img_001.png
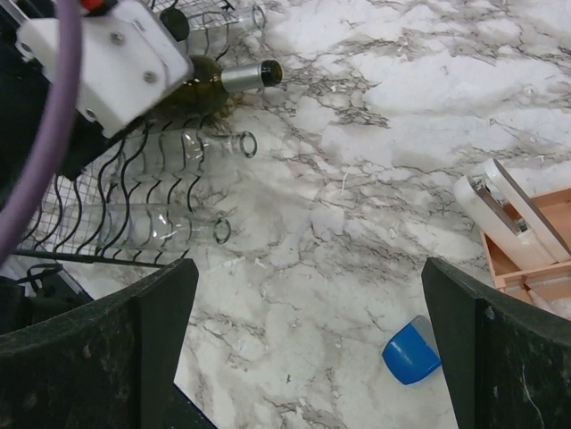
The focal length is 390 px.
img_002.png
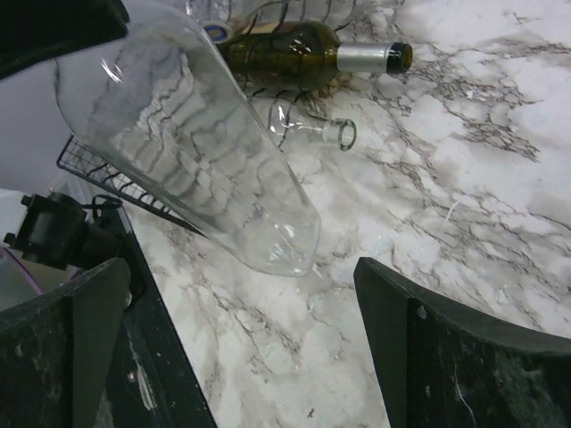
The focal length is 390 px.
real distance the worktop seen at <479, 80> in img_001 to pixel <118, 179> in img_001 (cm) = 50.9
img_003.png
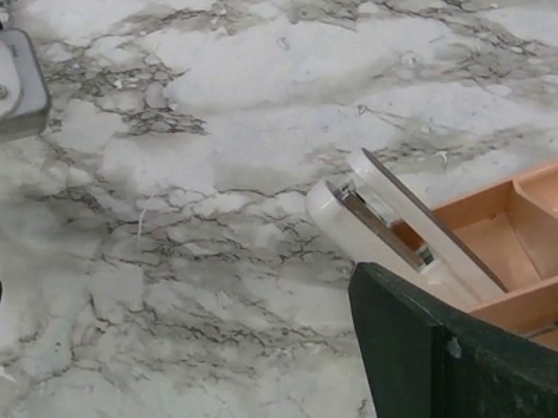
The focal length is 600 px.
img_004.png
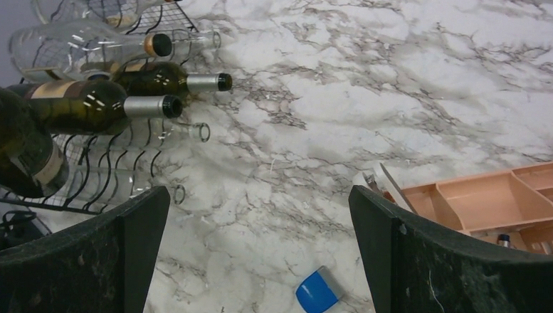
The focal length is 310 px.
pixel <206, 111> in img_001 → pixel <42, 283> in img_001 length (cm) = 37.3
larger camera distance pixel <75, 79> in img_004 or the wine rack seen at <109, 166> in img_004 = wine rack seen at <109, 166> in img_004
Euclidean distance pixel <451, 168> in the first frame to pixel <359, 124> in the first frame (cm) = 11.6
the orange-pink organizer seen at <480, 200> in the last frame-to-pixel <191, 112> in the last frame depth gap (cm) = 18.9
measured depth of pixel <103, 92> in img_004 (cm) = 38.5
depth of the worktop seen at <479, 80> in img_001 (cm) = 37.4
